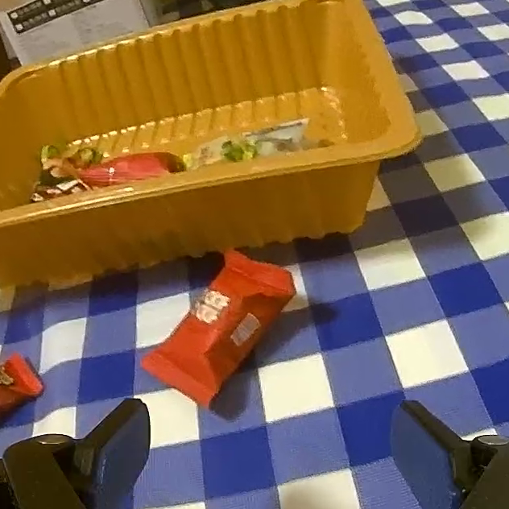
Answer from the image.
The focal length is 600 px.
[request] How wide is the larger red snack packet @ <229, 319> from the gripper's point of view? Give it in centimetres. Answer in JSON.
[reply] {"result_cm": 3.0}
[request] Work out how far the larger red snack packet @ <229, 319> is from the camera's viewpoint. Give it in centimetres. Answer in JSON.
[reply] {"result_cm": 24.2}
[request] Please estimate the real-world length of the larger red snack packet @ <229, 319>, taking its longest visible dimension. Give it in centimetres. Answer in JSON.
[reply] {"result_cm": 6.6}
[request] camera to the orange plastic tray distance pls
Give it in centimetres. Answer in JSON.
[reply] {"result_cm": 42.3}
